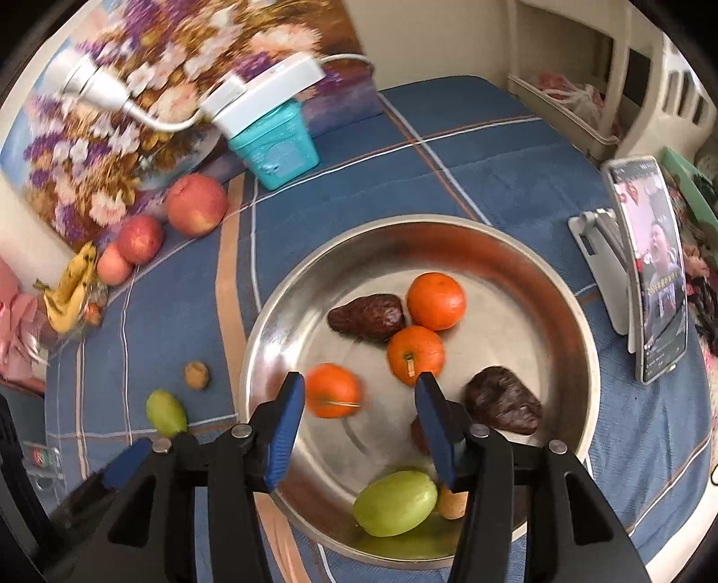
1. Check: the surface at (x=449, y=221) nearer than 7 cm to camera?
[a] No [b] Yes
a
2. Could you tell me how far apart the surface at (x=474, y=366) and the surface at (x=449, y=221) really are?
[a] 10.0 cm [b] 6.1 cm [c] 16.4 cm [d] 3.8 cm
a
3. How far away does the surface at (x=232, y=220) sit from the point where this was shot?
[a] 17.4 cm [b] 10.7 cm [c] 45.9 cm [d] 28.3 cm
d
4. What's the length of the vector from the surface at (x=567, y=382) to the surface at (x=152, y=311)?
[a] 41.2 cm [b] 77.4 cm
a
5. Could you work out the distance between the surface at (x=232, y=220) and the surface at (x=366, y=417)?
[a] 25.4 cm [b] 67.5 cm [c] 41.4 cm
a
6. Work out how far the surface at (x=474, y=366) is from the camera's viewpoint.
[a] 16.9 cm [b] 11.2 cm
a
7. Say which is more distant from the camera: the surface at (x=160, y=346) or the surface at (x=567, y=382).
[a] the surface at (x=567, y=382) [b] the surface at (x=160, y=346)
b
